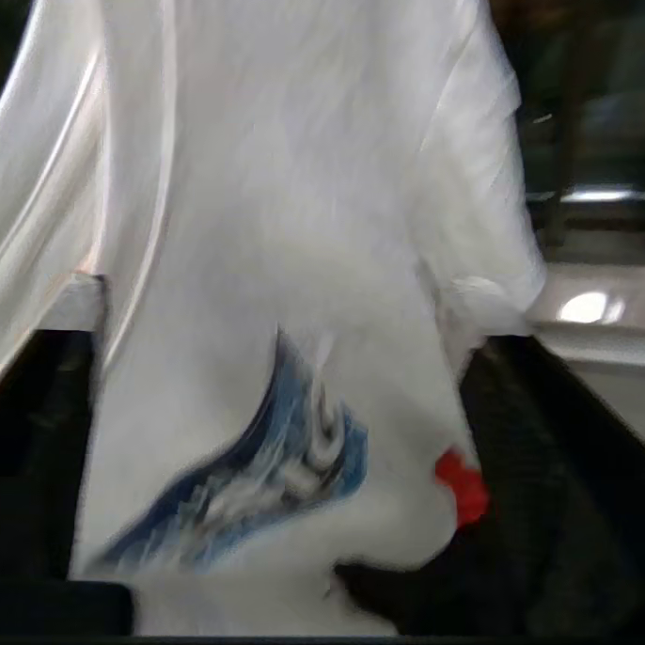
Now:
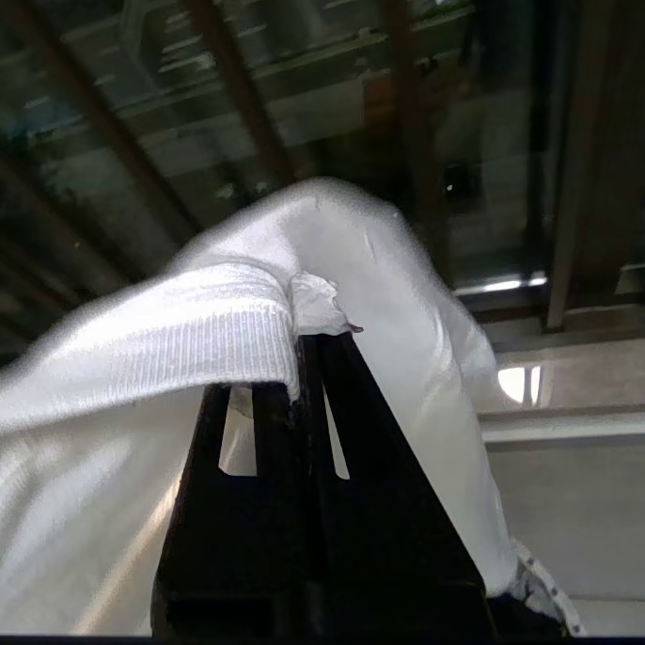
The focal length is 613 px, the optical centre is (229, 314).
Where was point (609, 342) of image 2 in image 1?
out of view
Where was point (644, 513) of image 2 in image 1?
out of view
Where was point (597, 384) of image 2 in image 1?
out of view
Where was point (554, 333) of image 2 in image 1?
out of view
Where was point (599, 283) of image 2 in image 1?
out of view
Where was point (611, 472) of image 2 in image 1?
out of view
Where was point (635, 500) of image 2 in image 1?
out of view
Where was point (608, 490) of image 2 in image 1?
out of view
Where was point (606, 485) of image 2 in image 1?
out of view
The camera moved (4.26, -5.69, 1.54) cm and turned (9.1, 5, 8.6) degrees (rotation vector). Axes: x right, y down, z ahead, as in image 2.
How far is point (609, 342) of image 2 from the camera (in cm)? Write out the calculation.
In image 1: out of view, so can't triangulate
Estimated depth ≈ 84.1 cm
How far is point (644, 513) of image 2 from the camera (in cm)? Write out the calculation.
In image 1: out of view, so can't triangulate
Estimated depth ≈ 96.1 cm
